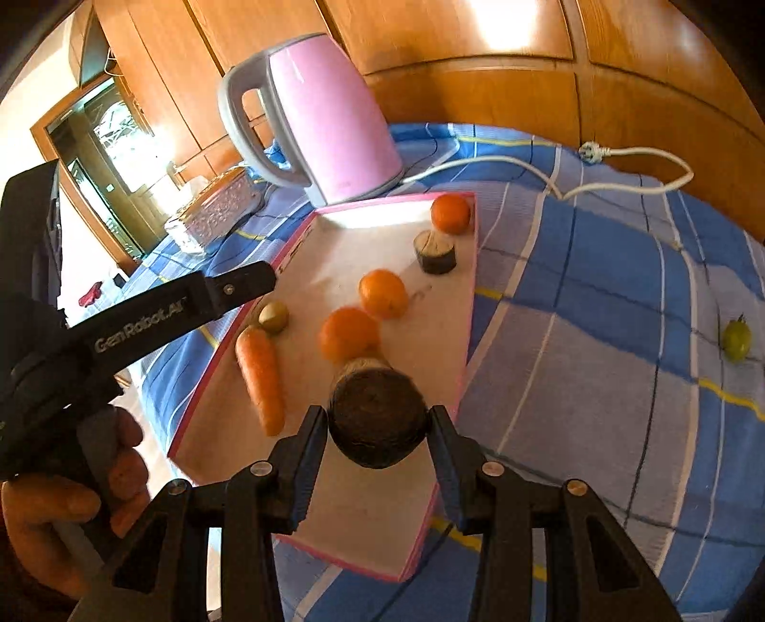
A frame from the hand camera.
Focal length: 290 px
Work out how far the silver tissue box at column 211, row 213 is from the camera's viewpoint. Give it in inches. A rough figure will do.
17 inches.
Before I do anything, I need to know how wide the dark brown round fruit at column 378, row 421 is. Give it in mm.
37 millimetres.
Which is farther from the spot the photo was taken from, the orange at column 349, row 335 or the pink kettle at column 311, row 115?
The pink kettle.
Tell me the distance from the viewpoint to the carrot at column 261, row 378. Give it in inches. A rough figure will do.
8 inches.
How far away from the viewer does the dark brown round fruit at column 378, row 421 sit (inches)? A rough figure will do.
4 inches.
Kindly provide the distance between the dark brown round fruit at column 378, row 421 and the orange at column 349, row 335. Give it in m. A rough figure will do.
0.08 metres.
